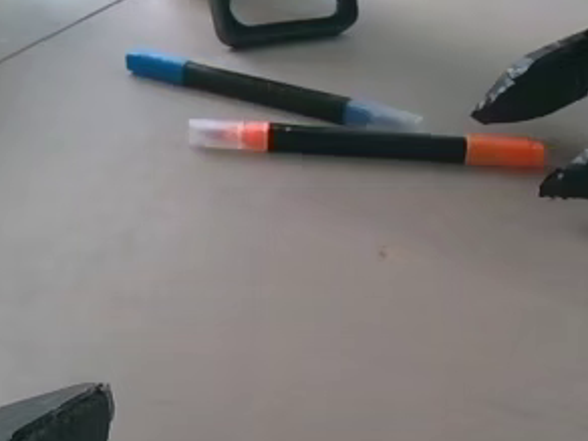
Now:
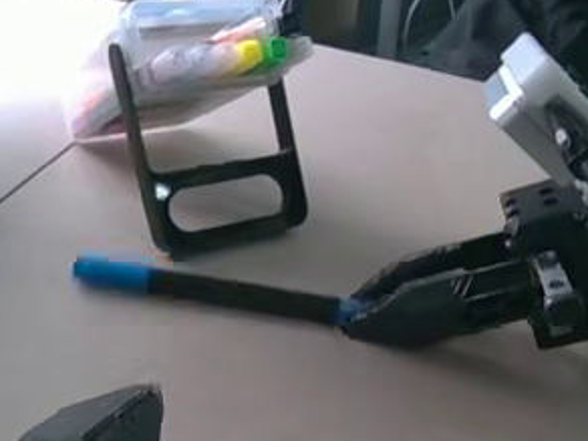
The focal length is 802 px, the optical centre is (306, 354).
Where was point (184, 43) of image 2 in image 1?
out of view
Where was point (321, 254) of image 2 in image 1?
[369, 52]
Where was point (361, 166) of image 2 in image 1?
out of view
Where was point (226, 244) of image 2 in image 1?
[283, 44]
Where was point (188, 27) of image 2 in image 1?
out of view
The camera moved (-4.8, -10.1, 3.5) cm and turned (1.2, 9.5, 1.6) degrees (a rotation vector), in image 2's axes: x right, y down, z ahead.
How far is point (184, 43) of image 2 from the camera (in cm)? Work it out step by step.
In image 1: out of view, so can't triangulate
Estimated depth: about 35.3 cm
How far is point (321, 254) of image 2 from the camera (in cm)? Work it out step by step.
In image 1: (369, 52)
Lens distortion: small
Without the rotation = (369, 52) rotated by (-1.2, -9.5, -1.6) degrees = (228, 71)
Disparity in y = 71 - 254 = -183 px
Pixels from centre = 71 - 354 = -283 px
Depth = (focal length * move down - pixels from centre * move ahead) / disparity = (802 * (-10.1) - (-283) * 3.5) / (-183) = (-8100.2 - (-990.5)) / (-183) = -7109.7 / (-183) = 38.9 cm
